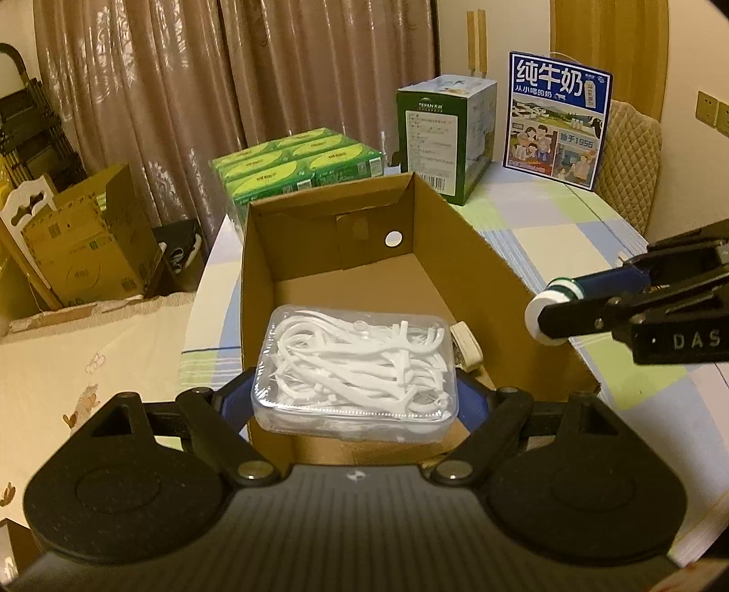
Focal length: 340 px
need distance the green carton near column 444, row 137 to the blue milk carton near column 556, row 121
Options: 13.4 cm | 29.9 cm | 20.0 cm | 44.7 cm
29.9 cm

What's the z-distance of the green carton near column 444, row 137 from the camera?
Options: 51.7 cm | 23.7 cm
51.7 cm

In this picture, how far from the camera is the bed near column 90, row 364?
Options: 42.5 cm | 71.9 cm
71.9 cm

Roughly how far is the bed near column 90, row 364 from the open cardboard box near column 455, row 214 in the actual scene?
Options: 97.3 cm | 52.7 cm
97.3 cm

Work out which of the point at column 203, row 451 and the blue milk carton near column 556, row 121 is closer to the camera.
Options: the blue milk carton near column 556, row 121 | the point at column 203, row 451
the point at column 203, row 451

